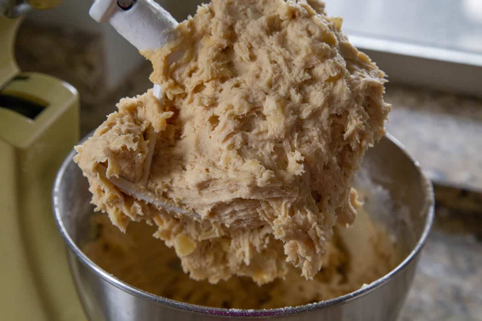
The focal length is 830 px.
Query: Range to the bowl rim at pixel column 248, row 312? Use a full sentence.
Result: From where the picture was taken, the bowl rim at pixel column 248, row 312 is about 0.460 meters away.
